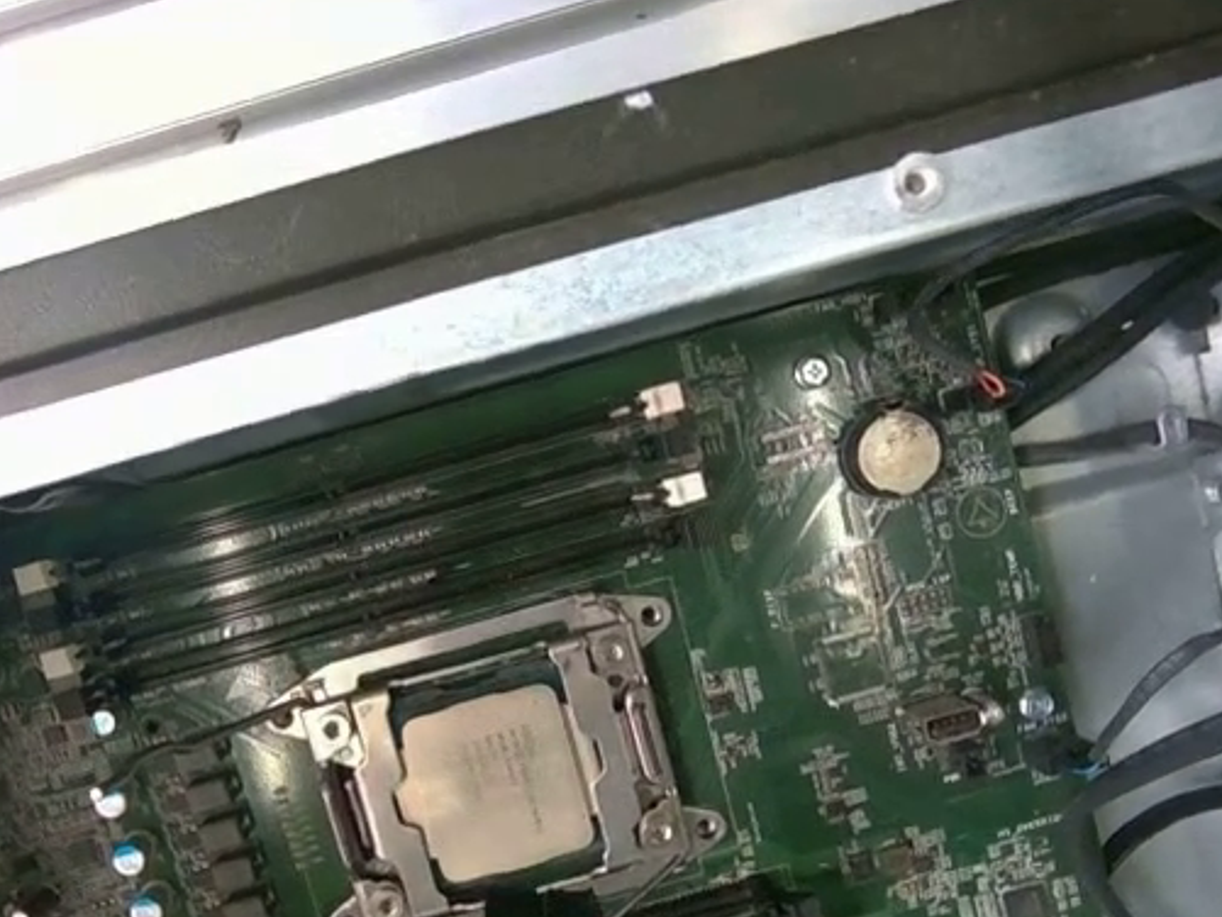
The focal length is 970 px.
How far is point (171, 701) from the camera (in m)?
0.241
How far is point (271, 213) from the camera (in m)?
0.082
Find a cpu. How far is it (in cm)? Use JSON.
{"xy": [496, 784], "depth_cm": 23.5}
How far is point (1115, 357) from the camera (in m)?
0.241
